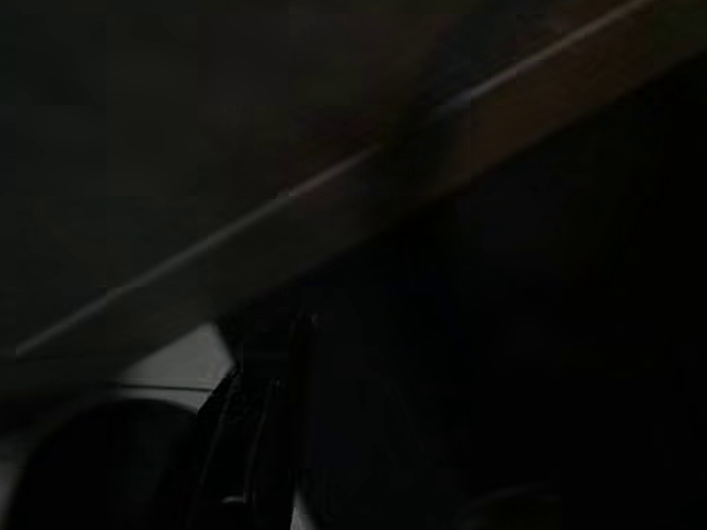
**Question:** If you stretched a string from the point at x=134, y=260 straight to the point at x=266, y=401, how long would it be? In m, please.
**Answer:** 0.269 m

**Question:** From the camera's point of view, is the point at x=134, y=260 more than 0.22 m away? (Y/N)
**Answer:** Y

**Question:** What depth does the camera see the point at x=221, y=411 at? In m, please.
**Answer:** 0.082 m

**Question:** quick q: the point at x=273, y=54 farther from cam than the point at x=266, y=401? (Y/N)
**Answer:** Y

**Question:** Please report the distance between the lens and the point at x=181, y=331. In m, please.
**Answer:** 0.621 m

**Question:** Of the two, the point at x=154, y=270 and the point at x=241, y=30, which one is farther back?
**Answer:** the point at x=154, y=270

